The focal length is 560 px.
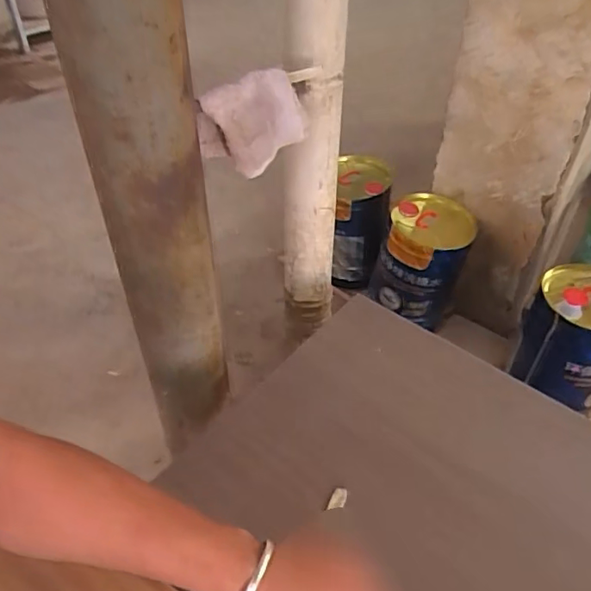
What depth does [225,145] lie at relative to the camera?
883 mm

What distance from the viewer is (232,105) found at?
2.705 ft

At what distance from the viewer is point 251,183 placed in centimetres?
207.8

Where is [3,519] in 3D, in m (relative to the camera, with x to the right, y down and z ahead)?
(-0.230, 0.176, 0.443)

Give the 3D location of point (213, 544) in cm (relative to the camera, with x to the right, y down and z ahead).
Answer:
(-6.8, 20.4, 46.0)

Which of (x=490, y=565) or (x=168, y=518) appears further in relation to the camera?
(x=490, y=565)

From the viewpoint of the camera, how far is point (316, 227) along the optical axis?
1.129 metres

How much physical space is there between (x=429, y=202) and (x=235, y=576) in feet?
4.676

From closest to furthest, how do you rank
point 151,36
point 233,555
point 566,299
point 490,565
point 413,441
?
1. point 233,555
2. point 151,36
3. point 490,565
4. point 413,441
5. point 566,299

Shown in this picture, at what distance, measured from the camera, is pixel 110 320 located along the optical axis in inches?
71.31

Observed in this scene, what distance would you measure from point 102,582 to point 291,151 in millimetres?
735

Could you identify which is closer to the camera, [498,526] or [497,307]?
[498,526]

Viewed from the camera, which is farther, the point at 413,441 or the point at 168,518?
the point at 413,441

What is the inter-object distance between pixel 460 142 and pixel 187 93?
3.406ft

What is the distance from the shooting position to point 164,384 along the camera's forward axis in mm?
1061

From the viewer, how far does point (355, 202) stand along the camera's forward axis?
177.1 centimetres

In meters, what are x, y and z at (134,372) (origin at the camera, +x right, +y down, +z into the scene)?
(-0.498, 0.239, 1.737)

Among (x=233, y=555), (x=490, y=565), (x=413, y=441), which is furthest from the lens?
(x=413, y=441)

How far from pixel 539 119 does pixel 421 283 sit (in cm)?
53.8

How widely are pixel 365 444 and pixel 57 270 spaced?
147.7 centimetres

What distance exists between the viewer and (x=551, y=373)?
141.3cm

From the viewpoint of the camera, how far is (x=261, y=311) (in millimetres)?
1910

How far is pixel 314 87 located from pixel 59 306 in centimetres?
130.8
